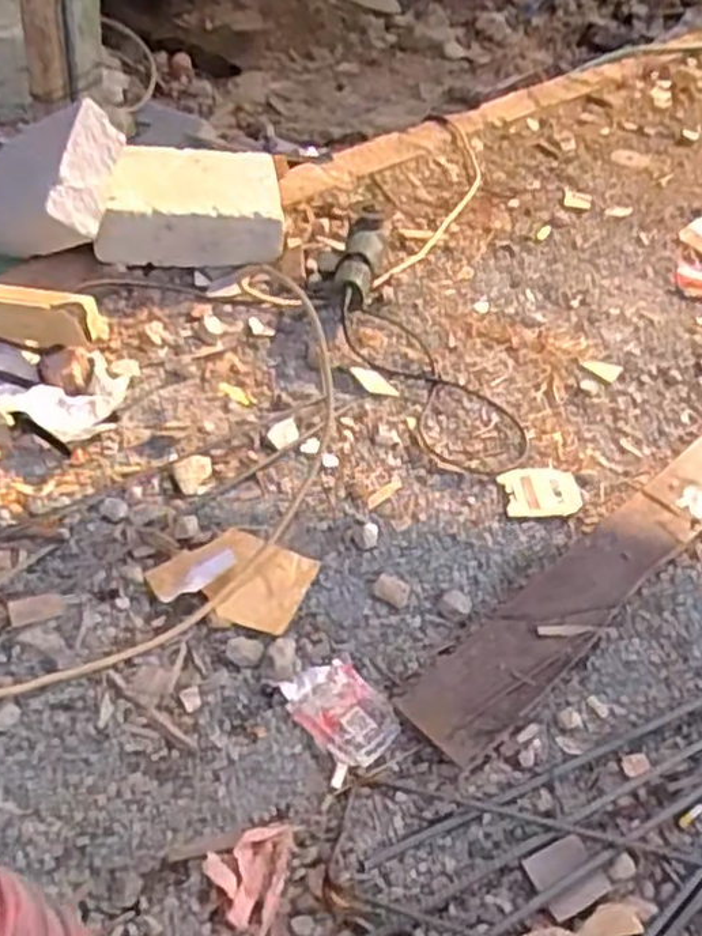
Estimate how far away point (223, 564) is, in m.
0.959
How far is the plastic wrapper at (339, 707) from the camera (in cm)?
86.4
